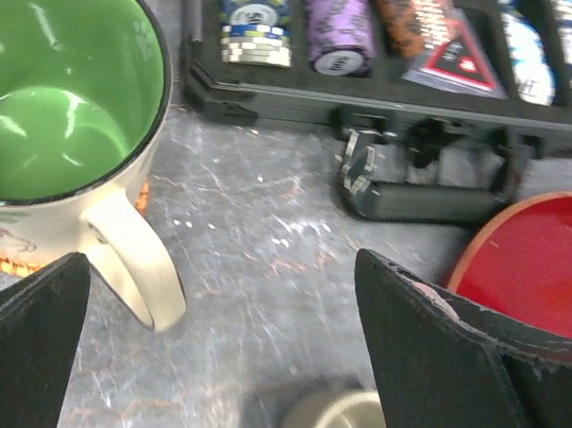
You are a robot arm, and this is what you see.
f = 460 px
Tell me: which way should the gripper move sideways to avoid the mug seen at column 4, row 63, left or right? Answer: right
Does the gripper have to shift right to be in line with the black case seen at column 254, row 97, which stays put? Answer: yes
